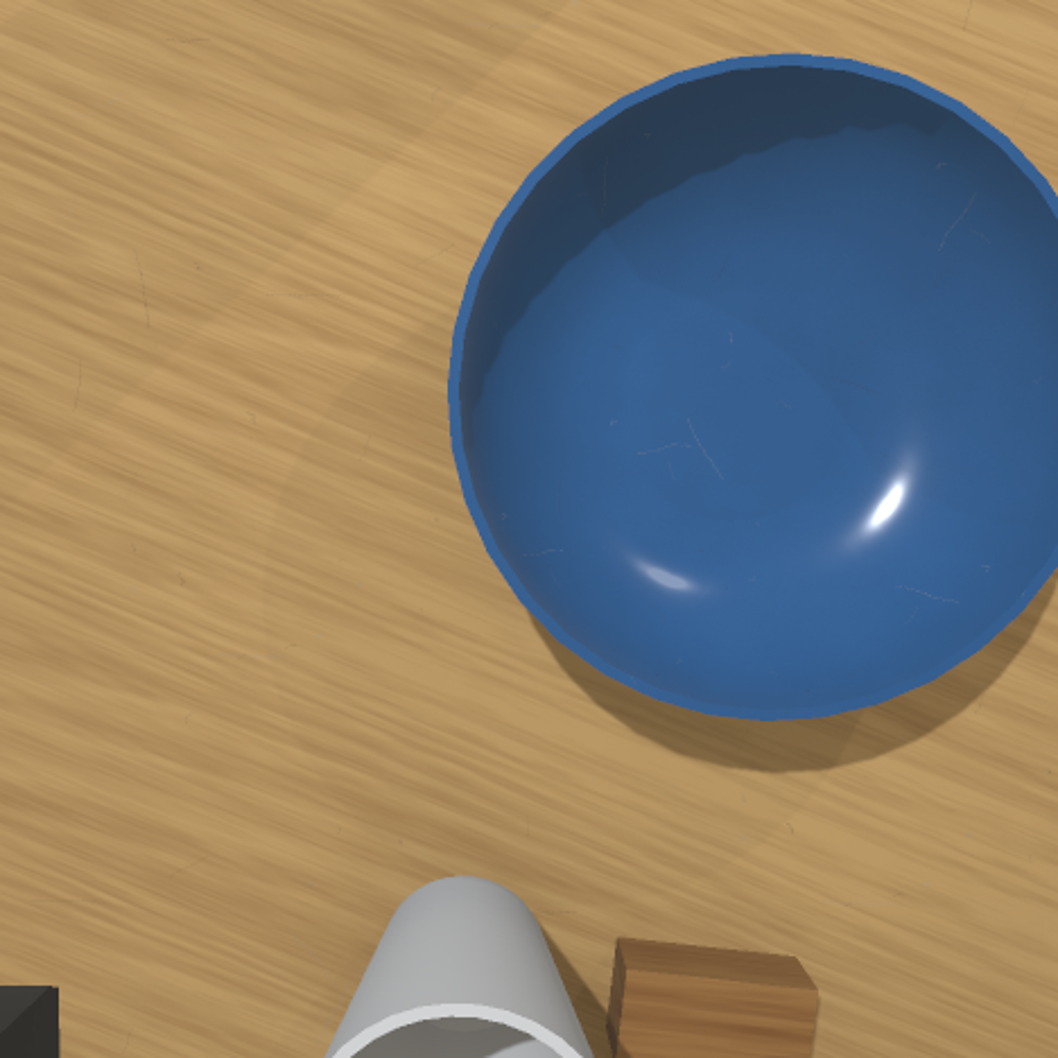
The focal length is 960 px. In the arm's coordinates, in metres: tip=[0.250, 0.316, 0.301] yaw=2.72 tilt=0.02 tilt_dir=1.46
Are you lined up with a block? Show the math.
Block: pixel (710, 1011)
Spot straight below the gripper: (510, 649)
Gap right in the image ~ 0.059 m
Gap up in the image ~ -0.104 m
Image right, in the arm's axes = (cos(yaw), sin(yaw)) = (cos(2.72), sin(2.72)) = (-0.912, 0.409)
Image up, in the arm's axes = (-sin(yaw), cos(yaw)) = (-0.409, -0.912)
Move = gap right * image right + gap up * image up = 0.059 * (-0.912, 0.409) + (-0.104) * (-0.409, -0.912) = (-0.011, 0.119) m
Target = tip + move = (0.250, 0.316) + (-0.011, 0.119) = (0.239, 0.435) m
Length of the move = sqrt((-0.011)**2 + 0.119**2) = 0.120 m
Lined up (within 0.02 m)? 0.120 >= 0.02, so no
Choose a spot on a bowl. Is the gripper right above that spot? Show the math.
Bowl: pixel (781, 387)
Spot straight below the gripper: (510, 649)
Gap right in the image ~ 0.080 m
Gap up in the image ~ 0.080 m
Image right, in the arm's axes = (cos(yaw), sin(yaw)) = (cos(2.72), sin(2.72)) = (-0.912, 0.409)
Image up, in the arm's axes = (-sin(yaw), cos(yaw)) = (-0.409, -0.912)
Move = gap right * image right + gap up * image up = 0.080 * (-0.912, 0.409) + 0.080 * (-0.409, -0.912) = (-0.106, -0.040) m
Target = tip + move = (0.250, 0.316) + (-0.106, -0.040) = (0.144, 0.276) m
Length of the move = sqrt((-0.106)**2 + (-0.040)**2) = 0.113 m
Lined up (within 0.02 m)? 0.113 >= 0.02, so no
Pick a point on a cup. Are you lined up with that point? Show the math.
Cup: pixel (460, 973)
Spot straight below the gripper: (510, 649)
Gap right in the image ~ -0.014 m
Gap up in the image ~ -0.063 m
Image right, in the arm's axes = (cos(yaw), sin(yaw)) = (cos(2.72), sin(2.72)) = (-0.912, 0.409)
Image up, in the arm's axes = (-sin(yaw), cos(yaw)) = (-0.409, -0.912)
Move = gap right * image right + gap up * image up = -0.014 * (-0.912, 0.409) + (-0.063) * (-0.409, -0.912) = (0.039, 0.052) m
Target = tip + move = (0.250, 0.316) + (0.039, 0.052) = (0.289, 0.368) m
Length of the move = sqrt(0.039**2 + 0.052**2) = 0.065 m
Lined up (within 0.02 m)? 0.065 >= 0.02, so no
